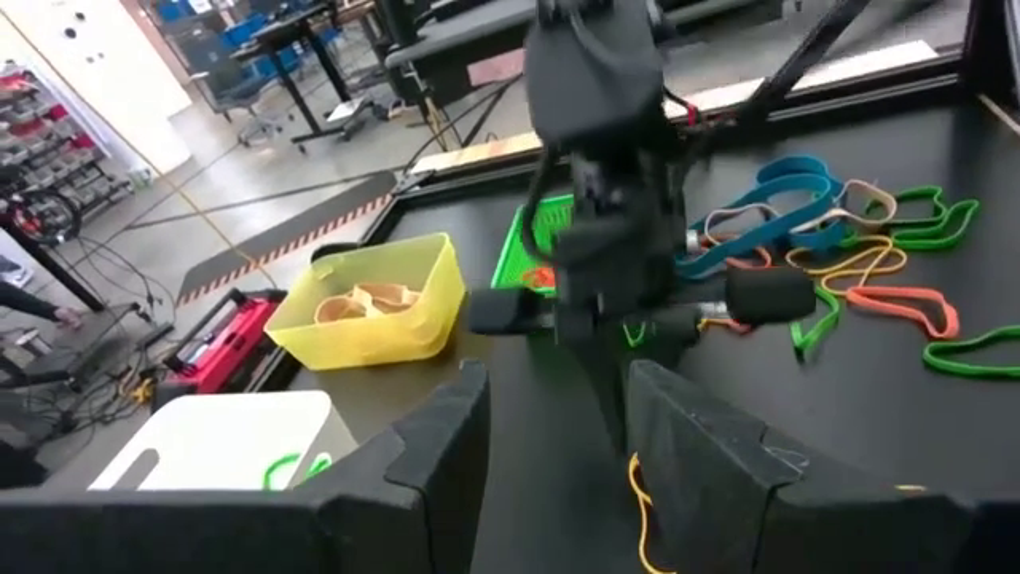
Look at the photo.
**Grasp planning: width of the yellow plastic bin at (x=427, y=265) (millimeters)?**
206 mm

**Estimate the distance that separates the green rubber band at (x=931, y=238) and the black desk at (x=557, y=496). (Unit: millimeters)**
355 mm

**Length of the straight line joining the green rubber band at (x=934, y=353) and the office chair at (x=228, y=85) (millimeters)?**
5731 mm

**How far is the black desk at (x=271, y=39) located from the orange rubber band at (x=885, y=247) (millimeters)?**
4730 mm

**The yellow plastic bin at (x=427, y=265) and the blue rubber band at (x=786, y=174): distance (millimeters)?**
383 mm

